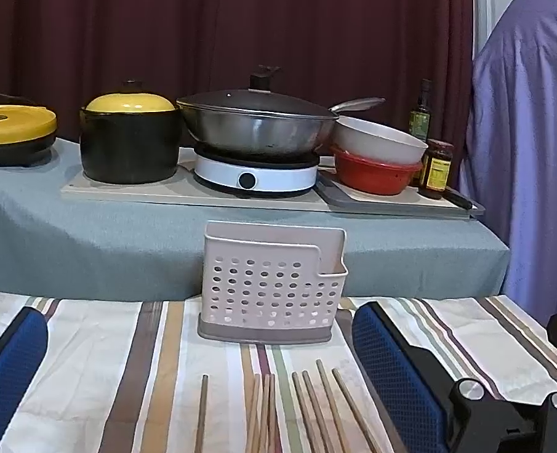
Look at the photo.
further back: point (159, 193) or point (464, 57) = point (464, 57)
deeper of point (376, 260) and point (476, 156) = point (476, 156)
far object point (76, 62) vs point (225, 418) = point (76, 62)
depth to point (244, 135) = 63.9 cm
distance from point (476, 156) to point (244, 135) = 74.5 cm
